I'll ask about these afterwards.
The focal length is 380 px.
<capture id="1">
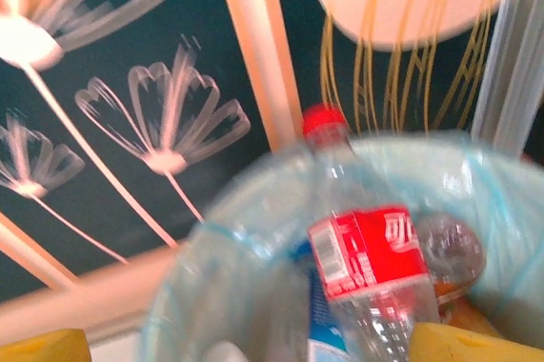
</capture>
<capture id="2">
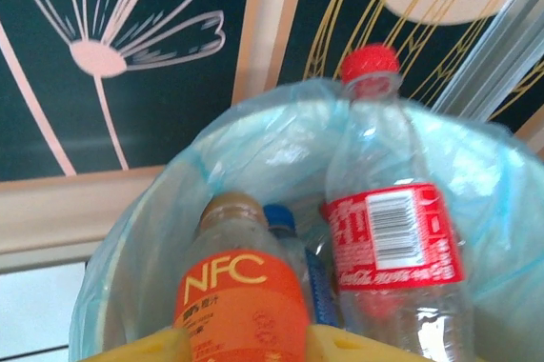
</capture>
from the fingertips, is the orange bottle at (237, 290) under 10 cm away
yes
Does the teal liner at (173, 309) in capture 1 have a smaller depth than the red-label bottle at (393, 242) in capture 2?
no
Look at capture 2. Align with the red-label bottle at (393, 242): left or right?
right
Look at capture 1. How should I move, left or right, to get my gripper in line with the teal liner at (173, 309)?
left
